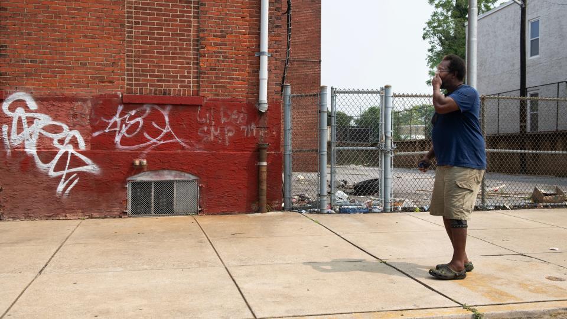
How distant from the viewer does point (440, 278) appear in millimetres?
4719

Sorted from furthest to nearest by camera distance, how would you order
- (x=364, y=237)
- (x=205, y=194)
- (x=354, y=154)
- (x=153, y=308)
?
(x=354, y=154)
(x=205, y=194)
(x=364, y=237)
(x=153, y=308)

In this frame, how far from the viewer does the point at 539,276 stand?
4875 millimetres

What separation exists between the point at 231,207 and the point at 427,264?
12.9ft

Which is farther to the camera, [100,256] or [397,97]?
[397,97]

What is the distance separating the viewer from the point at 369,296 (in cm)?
419

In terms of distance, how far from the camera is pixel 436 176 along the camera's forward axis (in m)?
5.06

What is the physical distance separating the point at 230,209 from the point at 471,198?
178 inches

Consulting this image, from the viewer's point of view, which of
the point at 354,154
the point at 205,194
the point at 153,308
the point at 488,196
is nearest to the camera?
the point at 153,308

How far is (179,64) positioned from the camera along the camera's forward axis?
8.24m

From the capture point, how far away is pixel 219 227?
24.0 feet

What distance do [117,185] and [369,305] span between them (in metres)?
5.16

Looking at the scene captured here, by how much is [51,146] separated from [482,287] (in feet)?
20.4

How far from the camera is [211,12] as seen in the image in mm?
8312

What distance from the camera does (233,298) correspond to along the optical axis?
4.11 metres

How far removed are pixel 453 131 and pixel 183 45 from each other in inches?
192

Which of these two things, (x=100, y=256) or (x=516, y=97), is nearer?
(x=100, y=256)

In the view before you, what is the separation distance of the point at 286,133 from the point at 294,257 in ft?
12.0

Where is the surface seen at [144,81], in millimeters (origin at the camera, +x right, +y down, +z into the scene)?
(-2120, -1189, 8117)

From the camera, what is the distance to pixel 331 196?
885 cm

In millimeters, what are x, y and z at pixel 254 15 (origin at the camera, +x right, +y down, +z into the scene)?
(-468, -2303, 8492)

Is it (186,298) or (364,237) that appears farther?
(364,237)

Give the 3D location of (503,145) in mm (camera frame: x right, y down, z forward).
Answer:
(10347, -681, 24938)
